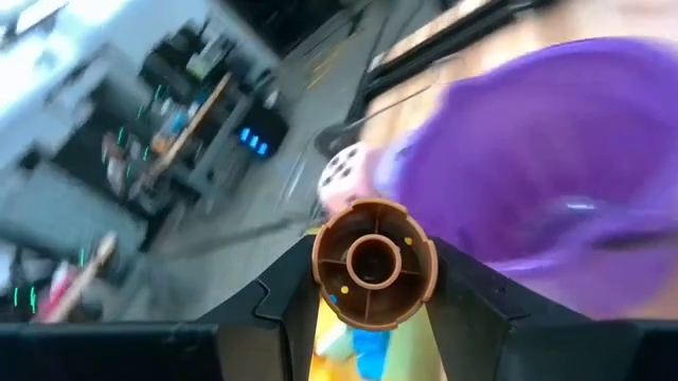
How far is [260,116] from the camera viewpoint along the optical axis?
364.8 cm

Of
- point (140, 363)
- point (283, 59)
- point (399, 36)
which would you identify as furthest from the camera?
point (283, 59)

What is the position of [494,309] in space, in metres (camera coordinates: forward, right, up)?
(0.062, 0.028, -0.021)

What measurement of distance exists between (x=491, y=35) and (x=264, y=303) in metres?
0.61

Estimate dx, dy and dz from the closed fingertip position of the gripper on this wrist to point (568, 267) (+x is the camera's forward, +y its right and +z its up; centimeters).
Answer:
(3.1, 8.4, -1.1)

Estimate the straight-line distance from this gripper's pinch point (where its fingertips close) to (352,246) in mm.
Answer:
23

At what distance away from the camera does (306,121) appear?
3.64m

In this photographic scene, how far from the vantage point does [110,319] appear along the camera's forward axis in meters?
2.44

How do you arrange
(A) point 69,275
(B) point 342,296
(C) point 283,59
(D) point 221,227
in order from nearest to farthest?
(B) point 342,296 → (A) point 69,275 → (D) point 221,227 → (C) point 283,59

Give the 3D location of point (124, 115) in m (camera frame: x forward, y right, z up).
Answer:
(3.815, -2.433, 0.876)

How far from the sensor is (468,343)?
0.235 feet

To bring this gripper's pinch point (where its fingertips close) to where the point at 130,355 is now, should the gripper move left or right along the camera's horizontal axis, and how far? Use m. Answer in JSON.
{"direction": "left", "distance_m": 0.032}

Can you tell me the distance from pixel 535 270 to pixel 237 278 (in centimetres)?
270.6

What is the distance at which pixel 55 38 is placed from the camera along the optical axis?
3.52 meters

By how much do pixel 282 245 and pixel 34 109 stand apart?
315.3 centimetres

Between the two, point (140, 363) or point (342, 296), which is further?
point (342, 296)

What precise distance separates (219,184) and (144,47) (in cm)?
184.9

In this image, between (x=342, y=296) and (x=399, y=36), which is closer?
(x=342, y=296)

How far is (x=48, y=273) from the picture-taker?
8.931ft

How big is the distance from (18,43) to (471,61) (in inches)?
182.51

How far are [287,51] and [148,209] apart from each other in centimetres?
306.0

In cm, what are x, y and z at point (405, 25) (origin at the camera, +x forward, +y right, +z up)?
(323.6, 60.7, 159.4)

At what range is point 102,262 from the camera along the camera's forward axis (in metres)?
2.44

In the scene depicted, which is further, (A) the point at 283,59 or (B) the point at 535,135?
(A) the point at 283,59

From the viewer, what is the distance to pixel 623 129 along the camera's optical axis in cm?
21.6

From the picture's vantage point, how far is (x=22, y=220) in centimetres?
335.7

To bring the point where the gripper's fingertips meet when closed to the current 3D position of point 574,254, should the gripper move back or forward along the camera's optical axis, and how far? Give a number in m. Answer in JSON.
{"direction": "forward", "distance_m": 0.026}
